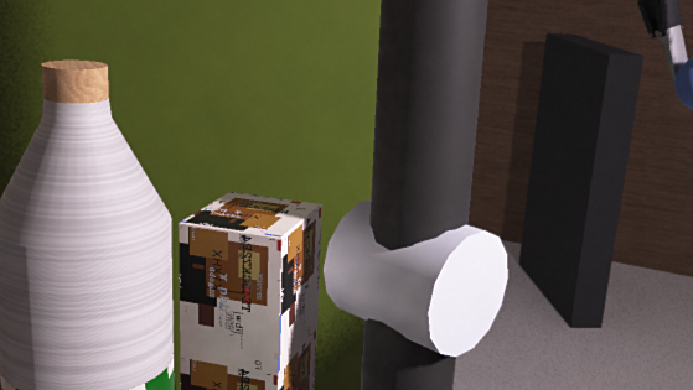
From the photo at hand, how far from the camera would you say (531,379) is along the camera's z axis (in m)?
2.384

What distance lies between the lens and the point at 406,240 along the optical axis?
0.520 meters

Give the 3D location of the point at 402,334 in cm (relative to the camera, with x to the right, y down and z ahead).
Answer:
(3.5, 8.9, 53.8)

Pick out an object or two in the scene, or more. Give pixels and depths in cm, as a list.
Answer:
- box [246,339]: 54.1 cm
- bottle [84,322]: 41.1 cm

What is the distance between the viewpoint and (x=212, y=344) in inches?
21.64

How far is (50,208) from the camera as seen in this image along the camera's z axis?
1.322 feet

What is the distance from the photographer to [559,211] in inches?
111.70

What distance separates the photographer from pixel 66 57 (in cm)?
75.2

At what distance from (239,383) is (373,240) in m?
0.127

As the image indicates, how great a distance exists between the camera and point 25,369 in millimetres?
421

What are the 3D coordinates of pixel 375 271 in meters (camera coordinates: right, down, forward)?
(0.018, 0.048, 0.529)

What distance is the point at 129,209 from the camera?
0.416 meters
